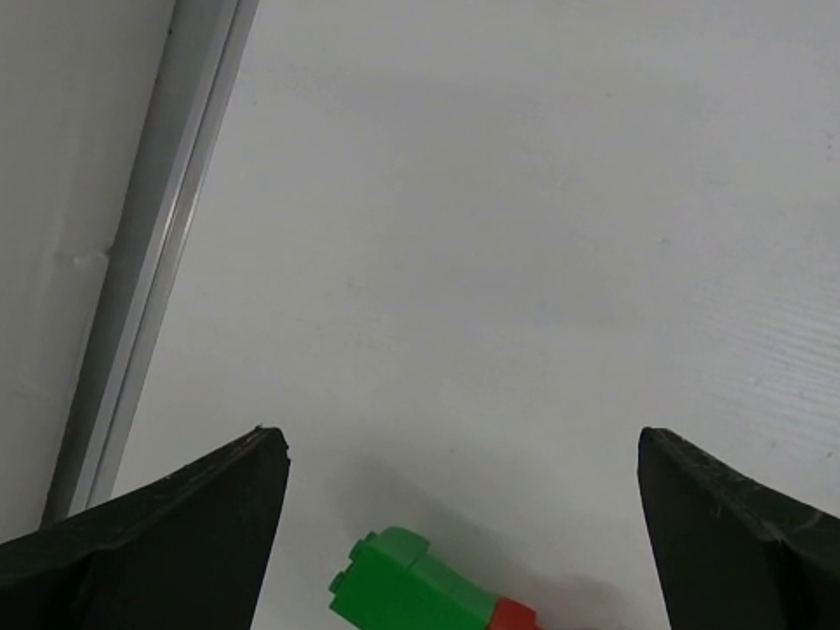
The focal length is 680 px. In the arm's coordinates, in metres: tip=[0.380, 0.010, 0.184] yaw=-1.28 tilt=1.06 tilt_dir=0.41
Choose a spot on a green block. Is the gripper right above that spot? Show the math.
Green block: pixel (399, 594)
Going straight down, the gripper lands at: (553, 459)
Error right in the picture ≈ -0.058 m
Error up in the picture ≈ -0.054 m
Picture right, in the arm's axes = (cos(yaw), sin(yaw)) = (cos(-1.28), sin(-1.28)) = (0.287, -0.958)
Picture up, in the arm's axes = (-sin(yaw), cos(yaw)) = (0.958, 0.287)
Move = error right × picture right + error up × picture up = -0.058 × (0.287, -0.958) + (-0.054) × (0.958, 0.287) = (-0.068, 0.040) m
Target = tip + move = (0.380, 0.010) + (-0.068, 0.040) = (0.312, 0.050) m
Length of the move = √((-0.068)² + 0.040²) = 0.079 m
Lined up (within 0.02 m)? 0.079 ≥ 0.02, so no
